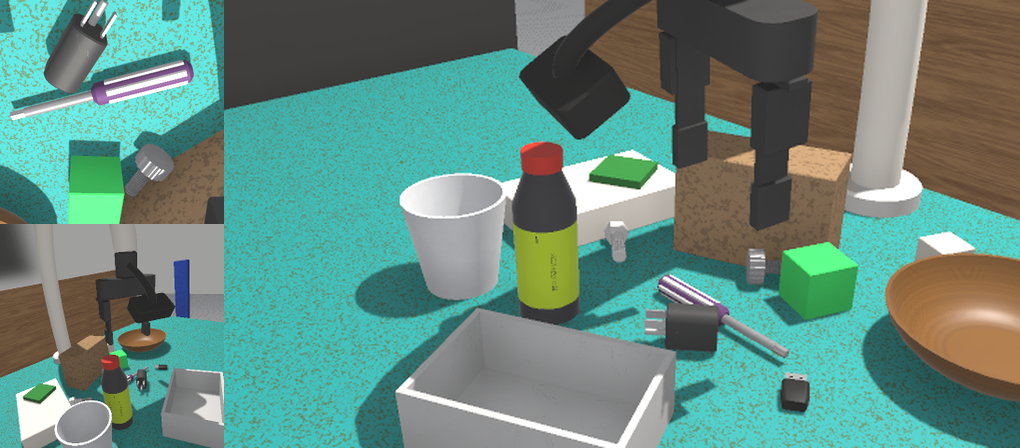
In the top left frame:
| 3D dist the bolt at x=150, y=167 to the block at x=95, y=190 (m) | 0.044 |
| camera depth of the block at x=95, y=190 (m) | 0.222 |
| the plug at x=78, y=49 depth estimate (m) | 0.168 |
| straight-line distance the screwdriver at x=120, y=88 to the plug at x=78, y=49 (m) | 0.046 |
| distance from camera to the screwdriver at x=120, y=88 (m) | 0.202 |
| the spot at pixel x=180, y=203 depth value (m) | 0.225 |
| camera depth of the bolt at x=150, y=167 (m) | 0.230 |
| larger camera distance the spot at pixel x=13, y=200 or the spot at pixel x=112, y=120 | spot at pixel x=13, y=200 |
